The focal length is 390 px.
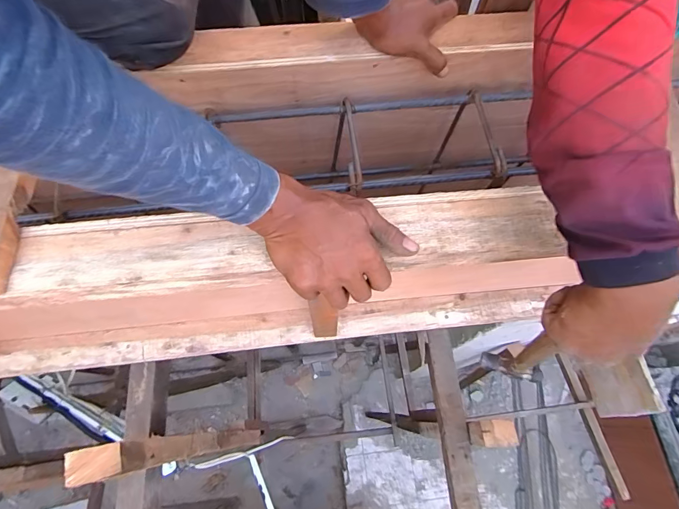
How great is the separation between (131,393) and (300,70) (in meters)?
0.635

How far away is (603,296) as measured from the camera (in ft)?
0.999

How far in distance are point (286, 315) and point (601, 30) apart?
0.602 metres

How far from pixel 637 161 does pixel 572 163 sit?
3.8 cm

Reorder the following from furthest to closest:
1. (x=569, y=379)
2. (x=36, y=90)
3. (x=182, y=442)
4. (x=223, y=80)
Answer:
(x=569, y=379)
(x=182, y=442)
(x=223, y=80)
(x=36, y=90)

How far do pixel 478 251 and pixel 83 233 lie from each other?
1.261 feet

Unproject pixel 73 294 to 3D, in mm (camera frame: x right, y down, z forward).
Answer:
(-252, 38, 365)

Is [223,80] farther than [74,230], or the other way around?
[223,80]

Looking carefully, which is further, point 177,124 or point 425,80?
point 425,80

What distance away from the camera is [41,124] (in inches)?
8.21

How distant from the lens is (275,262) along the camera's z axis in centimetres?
34.9

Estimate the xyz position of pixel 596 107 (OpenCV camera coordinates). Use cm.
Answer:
(17.8, -10.2, 26.7)

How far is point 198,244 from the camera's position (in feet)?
1.218

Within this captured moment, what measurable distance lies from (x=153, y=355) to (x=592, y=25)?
29.60 inches

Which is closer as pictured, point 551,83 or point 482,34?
point 551,83

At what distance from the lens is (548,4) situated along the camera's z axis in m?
0.291

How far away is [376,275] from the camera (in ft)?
1.160

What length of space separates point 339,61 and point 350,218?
259mm

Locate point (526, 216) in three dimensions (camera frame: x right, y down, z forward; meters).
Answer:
(0.188, -0.039, 0.389)

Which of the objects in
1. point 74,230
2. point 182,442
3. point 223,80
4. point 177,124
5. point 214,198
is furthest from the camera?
point 182,442

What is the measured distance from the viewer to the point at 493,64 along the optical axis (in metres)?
0.522

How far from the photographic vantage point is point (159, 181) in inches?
10.52

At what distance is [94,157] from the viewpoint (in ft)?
0.770
